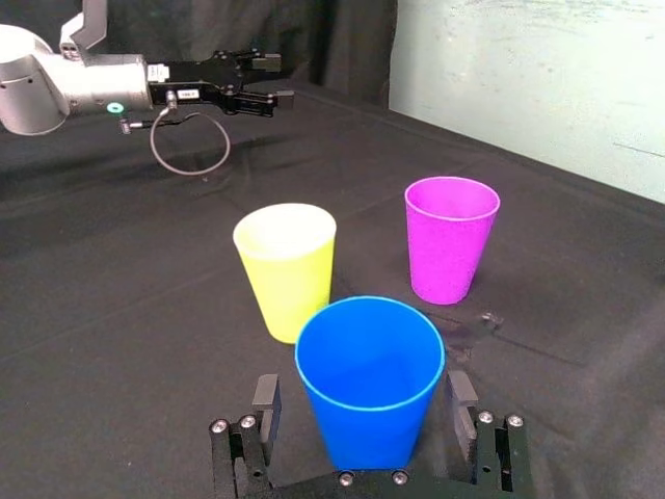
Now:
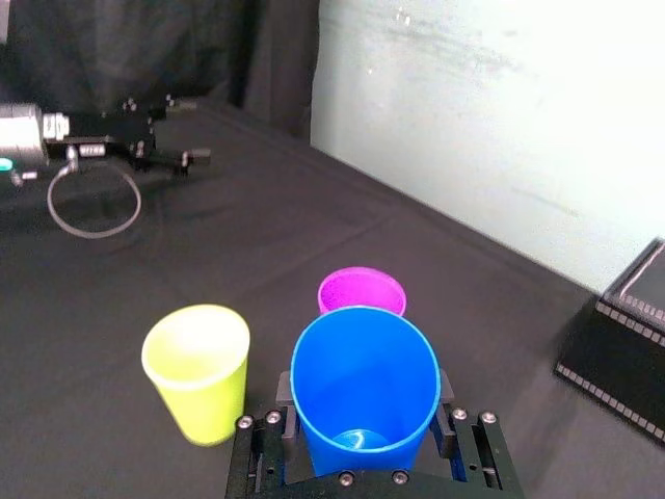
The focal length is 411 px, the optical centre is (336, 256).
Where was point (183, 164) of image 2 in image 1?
[268, 102]
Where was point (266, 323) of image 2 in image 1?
[349, 249]
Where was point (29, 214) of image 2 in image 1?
[135, 169]
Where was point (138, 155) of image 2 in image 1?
[228, 94]
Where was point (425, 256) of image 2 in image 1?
[516, 194]
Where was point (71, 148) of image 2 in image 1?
[170, 91]
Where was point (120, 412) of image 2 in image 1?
[210, 314]
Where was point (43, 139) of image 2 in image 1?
[147, 83]
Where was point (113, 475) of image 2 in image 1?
[205, 362]
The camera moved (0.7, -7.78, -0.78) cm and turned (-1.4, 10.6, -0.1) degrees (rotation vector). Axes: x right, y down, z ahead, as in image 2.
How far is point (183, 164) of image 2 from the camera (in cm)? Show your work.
Same point in image 1: (268, 102)
Lens distortion: small
Corrected for the turn = (268, 102) rotated by (1.4, -10.6, 0.1) degrees = (186, 82)
Parallax in y = 82 − 164 = -82 px
Pixels from centre = 82 − 256 = -174 px
Depth = (focal length × move down − pixels from centre × move ahead) / parallax = (411 × (-7.78) − (-174) × (-0.78)) / (-82) = (-3197.58 − 135.72) / (-82) = -3333.3 / (-82) = 40.7 cm
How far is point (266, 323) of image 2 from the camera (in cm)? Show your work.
Same point in image 1: (349, 249)
Lens distortion: small
Corrected for the turn = (349, 249) rotated by (1.4, -10.6, 0.1) degrees = (272, 239)
Parallax in y = 239 − 323 = -84 px
Pixels from centre = 239 − 256 = -17 px
Depth = (focal length × move down − pixels from centre × move ahead) / parallax = (411 × (-7.78) − (-17) × (-0.78)) / (-84) = (-3197.58 − 13.26) / (-84) = -3210.84 / (-84) = 38.2 cm
